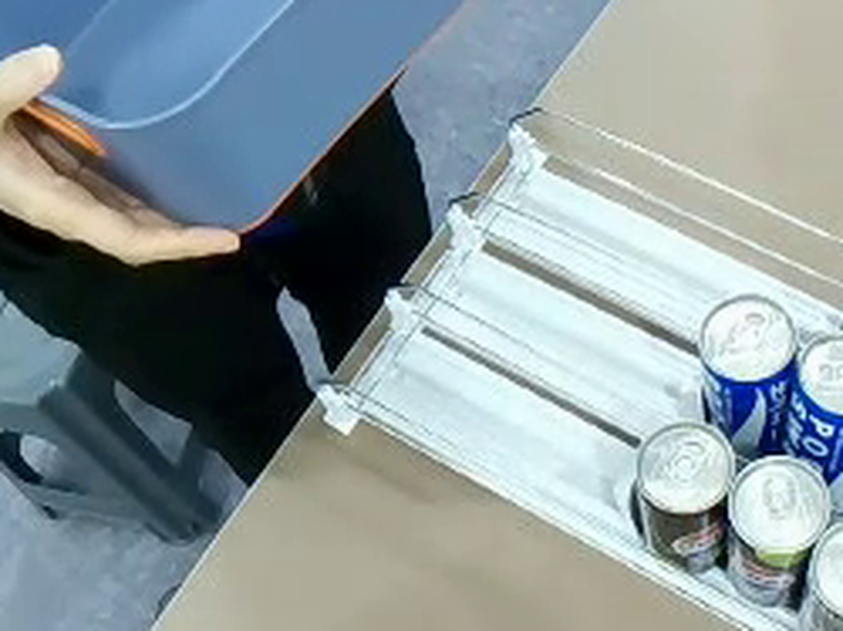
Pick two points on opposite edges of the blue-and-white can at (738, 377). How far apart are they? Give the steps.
True size ≈ 4.5 cm
Edges: (703, 377), (790, 377)
Apparent size = 790 - 703 = 87 px
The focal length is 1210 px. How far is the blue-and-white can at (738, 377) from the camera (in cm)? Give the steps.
Depth = focal length × true size / apparent size = 1210 × 4.5 / 87 = 62.6 cm
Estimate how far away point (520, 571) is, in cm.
73.5
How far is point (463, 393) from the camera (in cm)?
77.9
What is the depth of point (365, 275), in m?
1.111
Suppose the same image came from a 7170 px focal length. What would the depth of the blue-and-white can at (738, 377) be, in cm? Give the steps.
Depth = focal length × true size / apparent size = 7170 × 4.5 / 87 = 370.9 cm
